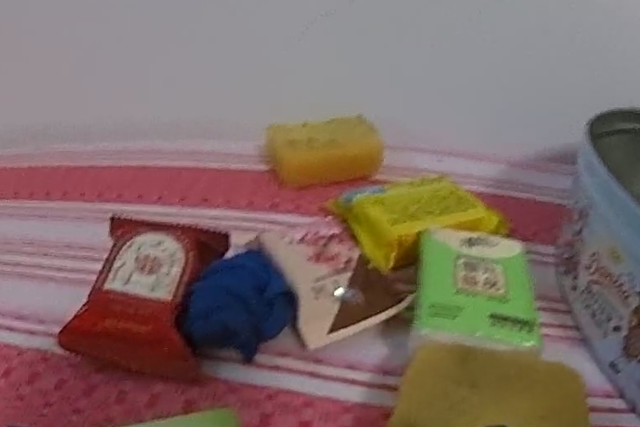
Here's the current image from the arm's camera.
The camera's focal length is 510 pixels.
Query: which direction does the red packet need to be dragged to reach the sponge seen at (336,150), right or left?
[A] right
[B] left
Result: [A] right
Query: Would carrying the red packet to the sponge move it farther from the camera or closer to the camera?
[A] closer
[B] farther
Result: [B] farther
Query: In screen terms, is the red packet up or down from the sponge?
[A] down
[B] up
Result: [A] down
